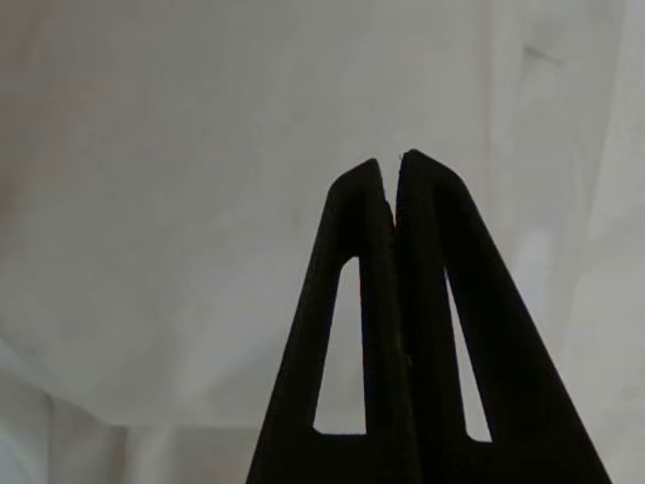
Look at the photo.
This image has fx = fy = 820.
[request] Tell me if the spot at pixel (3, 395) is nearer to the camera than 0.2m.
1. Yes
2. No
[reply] 2
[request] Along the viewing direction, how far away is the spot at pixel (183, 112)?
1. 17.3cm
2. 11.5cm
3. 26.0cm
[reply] 1
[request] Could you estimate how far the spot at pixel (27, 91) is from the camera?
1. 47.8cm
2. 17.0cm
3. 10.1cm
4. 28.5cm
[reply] 2
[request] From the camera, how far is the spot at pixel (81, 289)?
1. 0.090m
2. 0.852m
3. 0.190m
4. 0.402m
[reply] 3
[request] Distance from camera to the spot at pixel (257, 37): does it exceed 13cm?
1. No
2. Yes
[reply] 2
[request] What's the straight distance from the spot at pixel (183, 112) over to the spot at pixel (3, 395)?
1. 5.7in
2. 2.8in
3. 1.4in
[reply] 1
